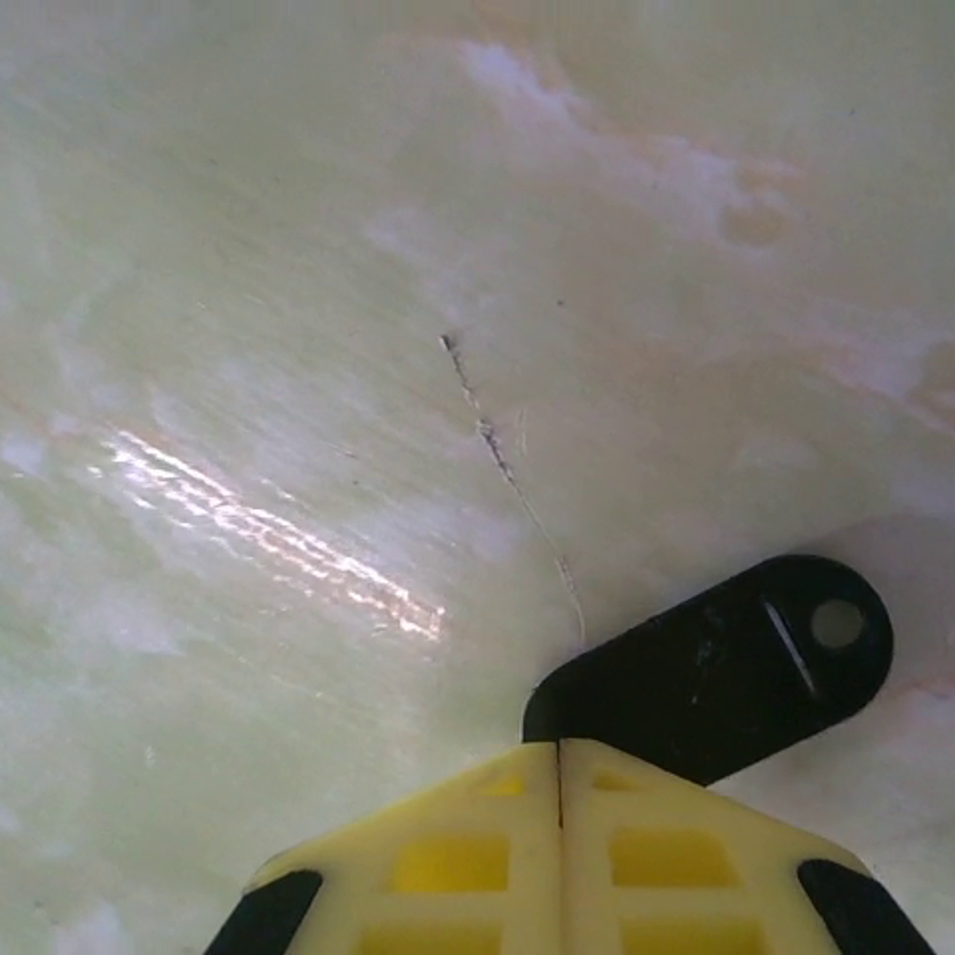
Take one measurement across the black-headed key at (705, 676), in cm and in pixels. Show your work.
Physical size ≈ 2.3 cm
Endpoints: (672, 609), (749, 764)
Size in the image = √((749 - 672)² + (764 - 609)²) = 173 px
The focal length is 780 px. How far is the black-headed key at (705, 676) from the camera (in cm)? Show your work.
Depth = focal length × physical size / size in the image = 780 × 2.3 / 173 = 10.4 cm
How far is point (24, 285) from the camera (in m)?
0.099
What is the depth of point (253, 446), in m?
0.101
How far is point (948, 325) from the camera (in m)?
0.088
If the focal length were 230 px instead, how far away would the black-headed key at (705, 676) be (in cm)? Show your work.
Depth = focal length × physical size / size in the image = 230 × 2.3 / 173 = 3.1 cm
